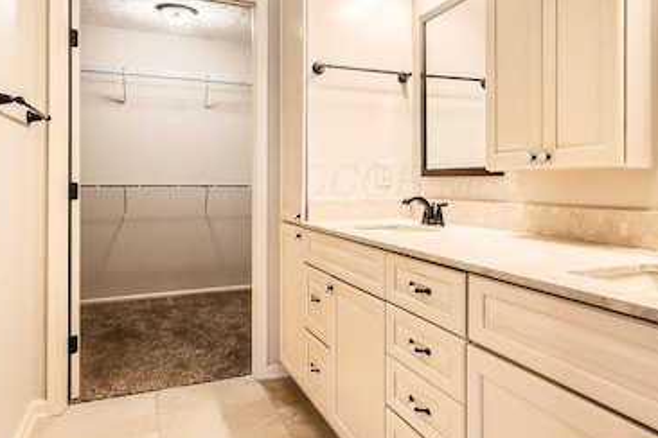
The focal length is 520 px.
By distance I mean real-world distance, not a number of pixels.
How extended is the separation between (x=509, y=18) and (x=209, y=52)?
370 centimetres

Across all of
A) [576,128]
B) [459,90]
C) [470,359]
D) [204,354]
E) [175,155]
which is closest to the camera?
[470,359]

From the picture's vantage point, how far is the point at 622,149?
124 centimetres

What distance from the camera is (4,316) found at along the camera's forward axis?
6.74 feet

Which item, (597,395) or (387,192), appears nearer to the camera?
(597,395)

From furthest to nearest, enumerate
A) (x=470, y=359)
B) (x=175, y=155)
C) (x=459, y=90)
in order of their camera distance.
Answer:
(x=175, y=155), (x=459, y=90), (x=470, y=359)

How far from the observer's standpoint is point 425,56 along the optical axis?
247cm

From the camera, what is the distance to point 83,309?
181 inches

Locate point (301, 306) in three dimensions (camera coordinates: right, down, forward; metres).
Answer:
(-0.11, 0.39, 2.45)

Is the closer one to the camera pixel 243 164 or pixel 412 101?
pixel 412 101

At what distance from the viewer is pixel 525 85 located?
1586mm

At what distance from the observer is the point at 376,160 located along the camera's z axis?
8.44 feet

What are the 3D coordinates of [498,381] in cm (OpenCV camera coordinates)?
(35, 33, 104)

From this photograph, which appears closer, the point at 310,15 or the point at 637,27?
the point at 637,27

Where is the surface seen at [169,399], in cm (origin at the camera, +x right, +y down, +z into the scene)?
(-73, 85, 271)

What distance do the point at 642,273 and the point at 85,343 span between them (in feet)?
11.3

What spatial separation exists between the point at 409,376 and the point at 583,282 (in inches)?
26.9

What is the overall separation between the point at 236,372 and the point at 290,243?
853mm

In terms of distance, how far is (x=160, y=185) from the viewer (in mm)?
4840

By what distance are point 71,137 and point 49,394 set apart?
1.18 metres

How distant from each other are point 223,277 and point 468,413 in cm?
415

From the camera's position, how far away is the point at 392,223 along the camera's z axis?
2.38 meters

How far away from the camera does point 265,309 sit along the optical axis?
9.65ft
